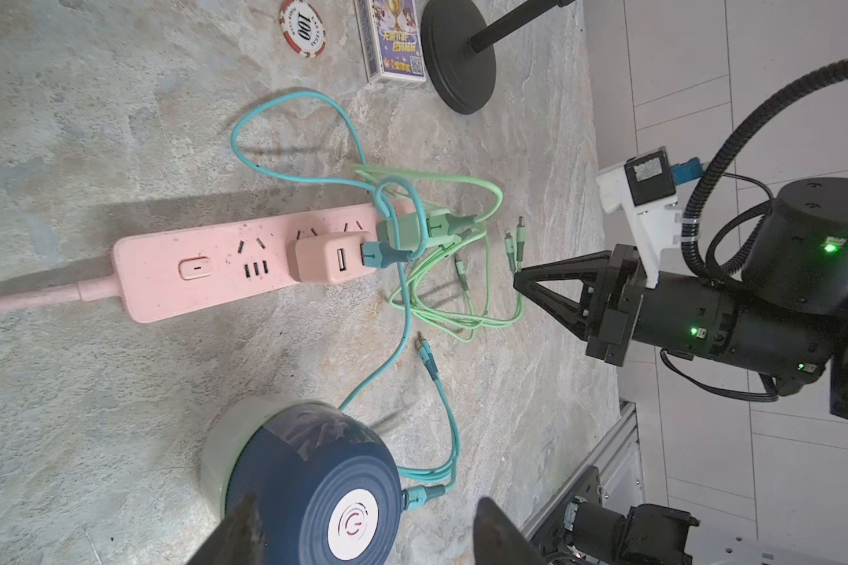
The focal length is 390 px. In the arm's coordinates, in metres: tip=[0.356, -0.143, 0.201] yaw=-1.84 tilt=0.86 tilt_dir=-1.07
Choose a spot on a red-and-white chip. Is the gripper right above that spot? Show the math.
Red-and-white chip: pixel (301, 23)
Spot straight below the gripper: (173, 402)
Gap right in the picture ~ 0.075 m
Gap up in the picture ~ 0.257 m
Picture right, in the arm's axes = (cos(yaw), sin(yaw)) = (cos(-1.84), sin(-1.84)) = (-0.266, -0.964)
Picture up, in the arm's axes = (-sin(yaw), cos(yaw)) = (0.964, -0.266)
Move = gap right * picture right + gap up * picture up = 0.075 * (-0.266, -0.964) + 0.257 * (0.964, -0.266) = (0.228, -0.141) m
Target = tip + move = (0.356, -0.143) + (0.228, -0.141) = (0.584, -0.284) m
Length of the move = sqrt(0.228**2 + (-0.141)**2) = 0.268 m
Lined up (within 0.02 m)? 0.268 >= 0.02, so no
